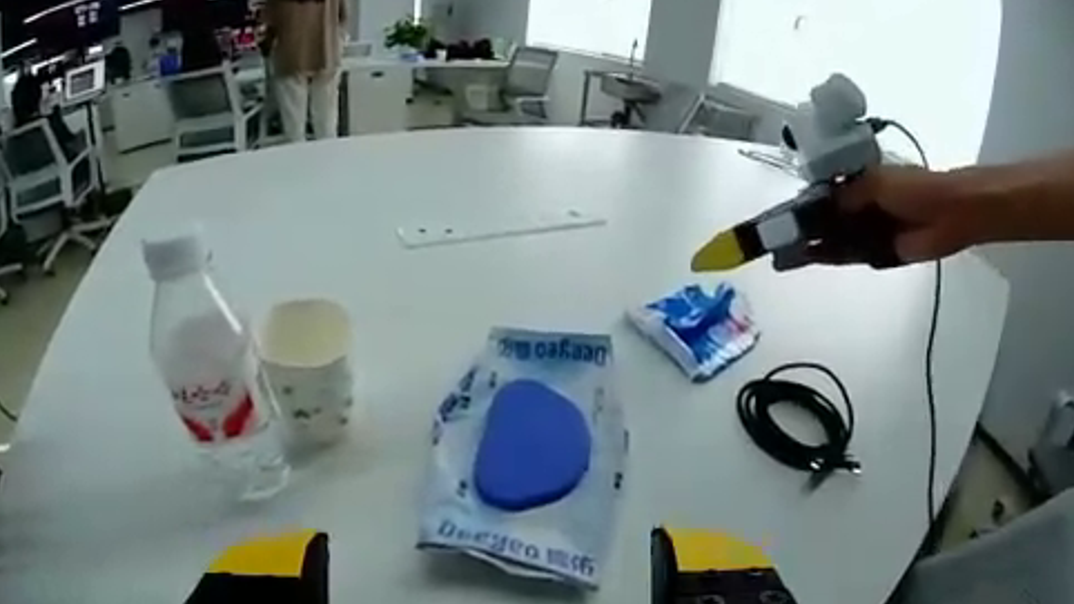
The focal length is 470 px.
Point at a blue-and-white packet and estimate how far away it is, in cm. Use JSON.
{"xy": [558, 542], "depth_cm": 24.5}
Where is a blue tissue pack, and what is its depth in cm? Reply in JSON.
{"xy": [707, 330], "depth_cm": 42.7}
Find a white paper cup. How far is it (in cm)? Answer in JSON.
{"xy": [306, 342], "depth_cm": 26.8}
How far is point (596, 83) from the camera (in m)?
3.05
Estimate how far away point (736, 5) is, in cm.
209.4
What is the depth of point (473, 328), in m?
0.42
